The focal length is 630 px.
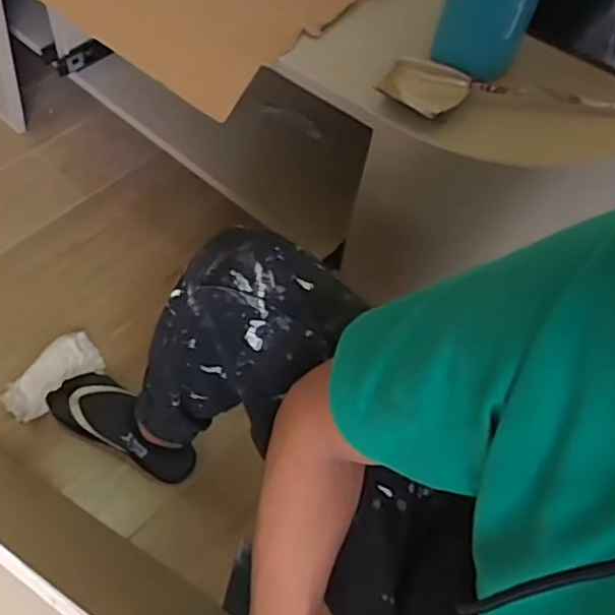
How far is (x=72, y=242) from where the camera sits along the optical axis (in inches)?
46.59

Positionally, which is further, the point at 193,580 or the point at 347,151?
the point at 347,151

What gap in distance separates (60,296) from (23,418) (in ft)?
0.887

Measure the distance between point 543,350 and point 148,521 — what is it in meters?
0.794

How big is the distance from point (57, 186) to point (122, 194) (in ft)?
0.493

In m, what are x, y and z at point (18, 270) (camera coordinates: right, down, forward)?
(-0.553, -0.071, 1.114)

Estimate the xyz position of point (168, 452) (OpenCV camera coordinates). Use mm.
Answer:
(-211, 216, 909)

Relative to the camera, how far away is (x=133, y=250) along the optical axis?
4.038 ft

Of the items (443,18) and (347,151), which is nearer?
(443,18)

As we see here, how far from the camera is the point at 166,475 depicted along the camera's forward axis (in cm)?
92.5

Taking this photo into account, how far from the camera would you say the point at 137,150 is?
4.491 ft

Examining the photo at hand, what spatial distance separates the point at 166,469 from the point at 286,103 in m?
0.663

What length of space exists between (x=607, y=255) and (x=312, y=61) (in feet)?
1.966

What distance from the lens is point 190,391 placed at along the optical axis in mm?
721

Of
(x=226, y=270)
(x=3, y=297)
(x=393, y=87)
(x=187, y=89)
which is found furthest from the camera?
(x=3, y=297)

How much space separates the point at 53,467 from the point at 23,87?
0.837 m

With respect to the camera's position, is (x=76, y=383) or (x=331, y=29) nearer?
(x=331, y=29)

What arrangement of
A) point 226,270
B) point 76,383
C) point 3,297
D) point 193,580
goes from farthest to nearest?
1. point 3,297
2. point 76,383
3. point 193,580
4. point 226,270

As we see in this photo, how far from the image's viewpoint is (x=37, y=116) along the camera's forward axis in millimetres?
1323

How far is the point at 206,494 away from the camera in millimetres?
959

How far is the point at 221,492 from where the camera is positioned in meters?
0.964

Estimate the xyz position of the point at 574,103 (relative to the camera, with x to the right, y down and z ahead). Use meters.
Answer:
(0.277, -0.220, 0.744)

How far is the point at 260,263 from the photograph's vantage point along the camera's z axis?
557 mm
